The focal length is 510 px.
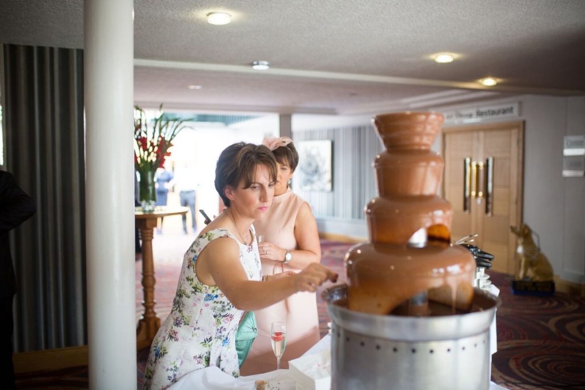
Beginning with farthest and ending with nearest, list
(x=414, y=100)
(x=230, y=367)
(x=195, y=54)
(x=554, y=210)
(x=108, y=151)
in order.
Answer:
(x=414, y=100)
(x=554, y=210)
(x=195, y=54)
(x=108, y=151)
(x=230, y=367)

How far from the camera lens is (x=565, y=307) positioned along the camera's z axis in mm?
6453

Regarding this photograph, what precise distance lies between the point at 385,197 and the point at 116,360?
1.77 m

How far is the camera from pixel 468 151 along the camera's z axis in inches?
352

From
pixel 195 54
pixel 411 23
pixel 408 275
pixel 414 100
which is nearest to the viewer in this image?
pixel 408 275

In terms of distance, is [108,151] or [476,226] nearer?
[108,151]

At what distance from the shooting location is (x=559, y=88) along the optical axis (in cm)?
675

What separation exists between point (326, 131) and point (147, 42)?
8949 mm

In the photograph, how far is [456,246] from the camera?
3.61 feet

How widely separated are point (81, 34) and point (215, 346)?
3.08 meters

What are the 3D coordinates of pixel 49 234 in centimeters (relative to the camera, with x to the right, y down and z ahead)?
(-204, 33, 423)

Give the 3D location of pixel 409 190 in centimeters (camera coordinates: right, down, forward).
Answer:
(24, -1, 106)

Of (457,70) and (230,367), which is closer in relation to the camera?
(230,367)

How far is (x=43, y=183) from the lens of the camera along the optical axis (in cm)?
423

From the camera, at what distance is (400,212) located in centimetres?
102

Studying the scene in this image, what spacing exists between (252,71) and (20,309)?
316cm

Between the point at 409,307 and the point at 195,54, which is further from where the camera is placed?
the point at 195,54

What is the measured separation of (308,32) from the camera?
3.96 meters

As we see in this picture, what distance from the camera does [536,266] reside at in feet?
23.0

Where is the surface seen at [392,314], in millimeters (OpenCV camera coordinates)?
(200, 238, 1008)

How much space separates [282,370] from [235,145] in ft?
2.65

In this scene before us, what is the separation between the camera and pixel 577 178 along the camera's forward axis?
7207 millimetres

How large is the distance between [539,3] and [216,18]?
212 cm
